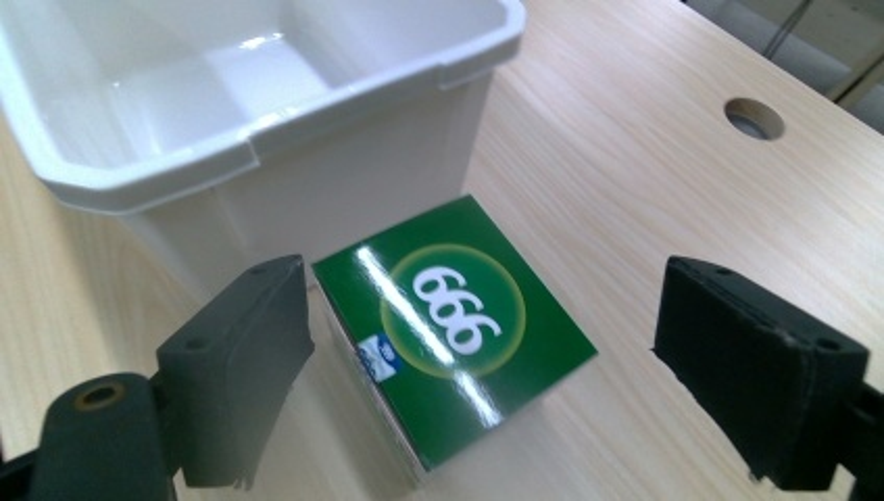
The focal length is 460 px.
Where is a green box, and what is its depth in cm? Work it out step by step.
Location: (465, 339)
Endpoints: (388, 230), (511, 414)
Apparent span = √((511 - 388)² + (414 - 230)²) = 221 px
Real span ≈ 8.2 cm
Depth = focal length × real span / apparent span = 460 × 8.2 / 221 = 17.1 cm
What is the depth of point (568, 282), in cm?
25.7
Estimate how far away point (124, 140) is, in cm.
27.6
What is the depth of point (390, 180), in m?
0.203
